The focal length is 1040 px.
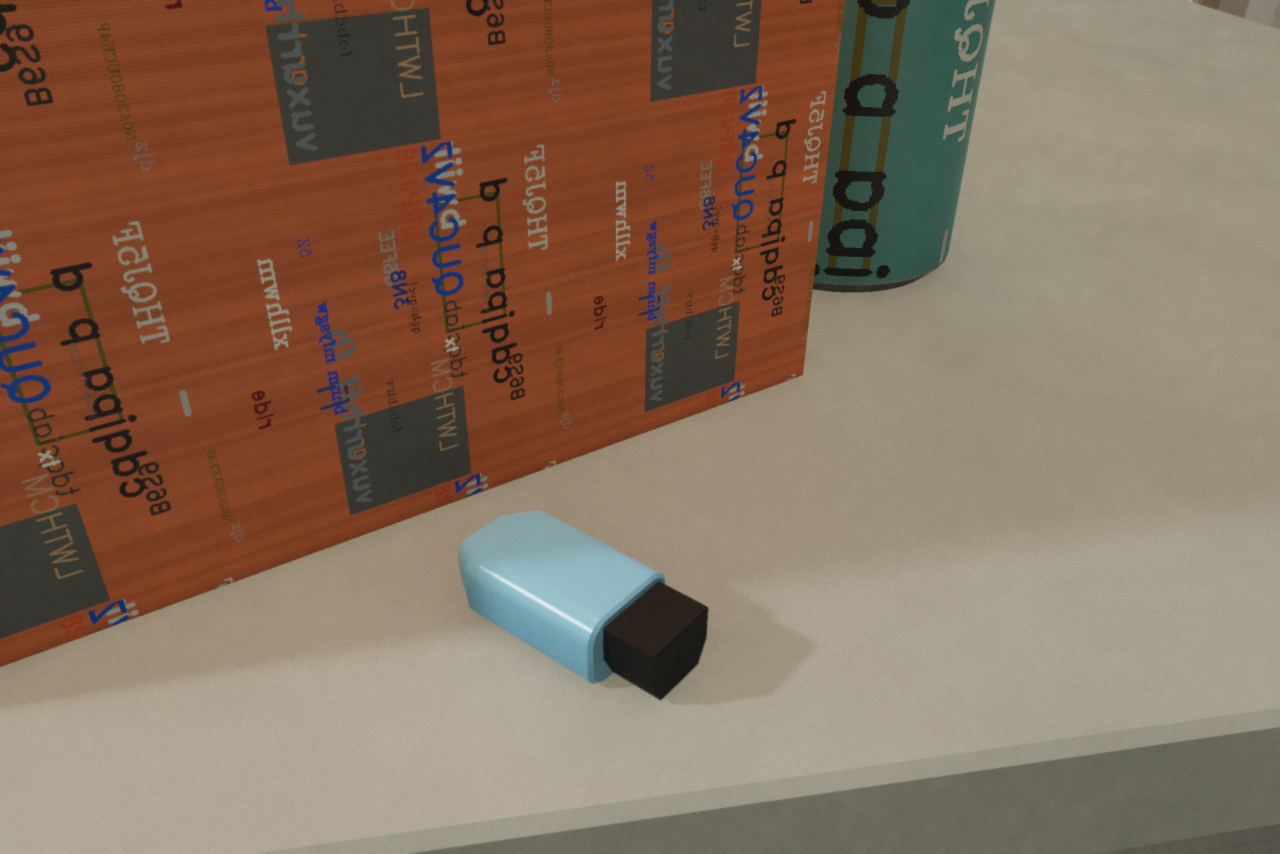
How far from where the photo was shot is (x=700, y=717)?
0.523ft

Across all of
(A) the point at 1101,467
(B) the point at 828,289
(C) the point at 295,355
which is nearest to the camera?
(C) the point at 295,355

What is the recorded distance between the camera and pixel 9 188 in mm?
136

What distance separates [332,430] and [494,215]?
47mm

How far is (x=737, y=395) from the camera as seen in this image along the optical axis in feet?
0.780

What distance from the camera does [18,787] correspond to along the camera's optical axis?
147mm

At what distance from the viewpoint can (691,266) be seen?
21.1cm

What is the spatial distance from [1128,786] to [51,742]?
165 millimetres

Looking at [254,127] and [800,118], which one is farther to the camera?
[800,118]

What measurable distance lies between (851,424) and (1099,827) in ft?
0.311

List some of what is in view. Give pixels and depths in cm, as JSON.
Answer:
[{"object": "plug", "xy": [582, 602], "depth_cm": 16.1}]

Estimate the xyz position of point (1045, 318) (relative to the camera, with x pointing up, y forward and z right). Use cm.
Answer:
(2.9, 27.7, 10.8)

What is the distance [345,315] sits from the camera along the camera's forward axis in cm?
17.2

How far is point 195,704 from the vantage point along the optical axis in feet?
0.526

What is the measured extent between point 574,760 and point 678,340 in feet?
0.316

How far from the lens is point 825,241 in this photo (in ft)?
0.911

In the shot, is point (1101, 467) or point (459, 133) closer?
point (459, 133)

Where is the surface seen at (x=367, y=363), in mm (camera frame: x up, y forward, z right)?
(11, 178, -47)
